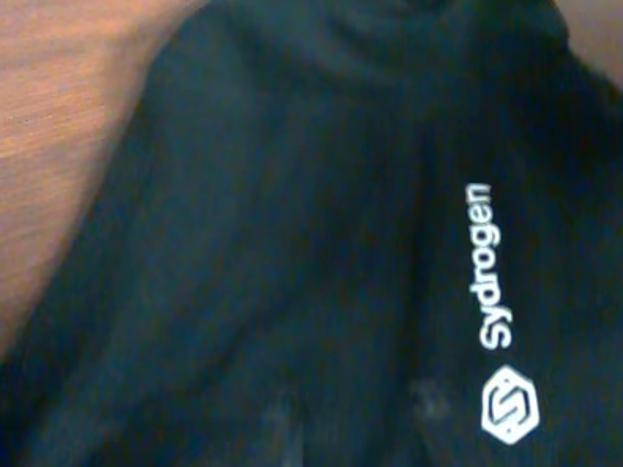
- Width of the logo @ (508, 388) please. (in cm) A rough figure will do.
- 2 cm.
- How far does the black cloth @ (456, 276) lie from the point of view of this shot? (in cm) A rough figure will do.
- 19 cm.
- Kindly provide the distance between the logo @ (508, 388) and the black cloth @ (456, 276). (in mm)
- 44 mm.
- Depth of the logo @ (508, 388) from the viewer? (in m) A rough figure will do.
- 0.18 m.
